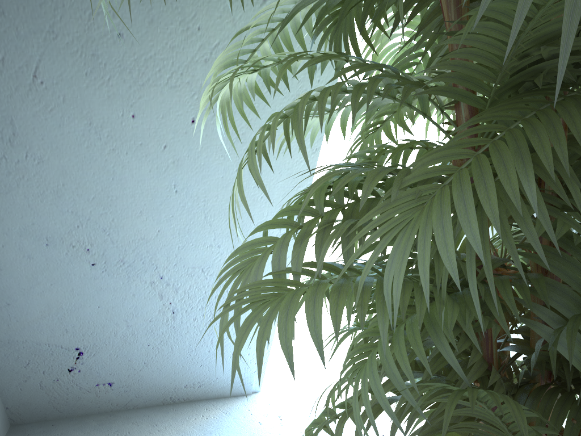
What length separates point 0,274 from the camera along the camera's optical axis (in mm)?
1627

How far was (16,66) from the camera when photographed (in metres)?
1.22

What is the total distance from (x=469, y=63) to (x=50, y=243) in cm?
146

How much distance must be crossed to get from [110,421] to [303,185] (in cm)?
142

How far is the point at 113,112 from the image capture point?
1354 millimetres

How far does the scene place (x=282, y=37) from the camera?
84 centimetres

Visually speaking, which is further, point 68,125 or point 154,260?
point 154,260

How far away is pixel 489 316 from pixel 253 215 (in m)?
1.17

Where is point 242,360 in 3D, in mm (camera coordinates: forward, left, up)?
(2297, 219, -652)

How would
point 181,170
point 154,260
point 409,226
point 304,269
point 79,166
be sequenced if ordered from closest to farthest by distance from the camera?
1. point 409,226
2. point 304,269
3. point 79,166
4. point 181,170
5. point 154,260

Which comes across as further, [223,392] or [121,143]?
[223,392]

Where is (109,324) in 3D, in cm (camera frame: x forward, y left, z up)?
(191, 69, -40)

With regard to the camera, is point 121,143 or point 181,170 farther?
point 181,170

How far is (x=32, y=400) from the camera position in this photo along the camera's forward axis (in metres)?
2.11

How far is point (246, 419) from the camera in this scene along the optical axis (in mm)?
2238

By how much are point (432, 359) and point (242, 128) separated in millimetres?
998

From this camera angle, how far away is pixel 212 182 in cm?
159

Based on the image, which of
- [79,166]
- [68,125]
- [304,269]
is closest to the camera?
[304,269]

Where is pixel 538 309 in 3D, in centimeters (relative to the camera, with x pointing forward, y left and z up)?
(55, -27, -10)

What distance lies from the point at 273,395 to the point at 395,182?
7.27 ft

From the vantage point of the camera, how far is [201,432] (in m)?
2.13

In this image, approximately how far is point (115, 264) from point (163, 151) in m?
0.49

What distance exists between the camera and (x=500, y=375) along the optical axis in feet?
2.02
